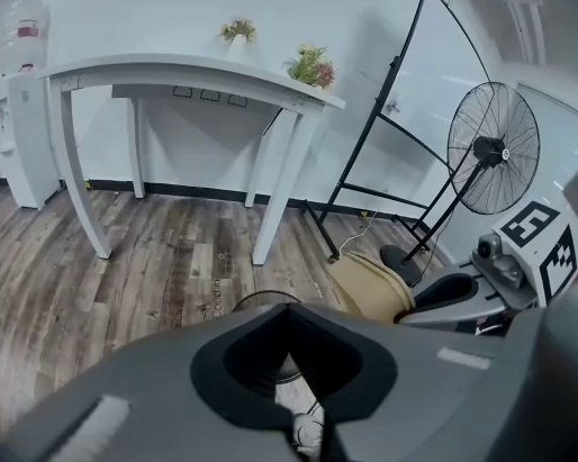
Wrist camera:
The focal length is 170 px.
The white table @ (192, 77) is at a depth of 270 millimetres.
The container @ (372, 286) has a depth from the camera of 163 millimetres.
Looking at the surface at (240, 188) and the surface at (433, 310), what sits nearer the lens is the surface at (433, 310).
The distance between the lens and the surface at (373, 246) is 1323 millimetres.
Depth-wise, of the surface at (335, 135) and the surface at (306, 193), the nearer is the surface at (335, 135).
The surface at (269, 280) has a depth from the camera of 795 millimetres.
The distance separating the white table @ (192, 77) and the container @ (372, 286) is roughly 526 millimetres.
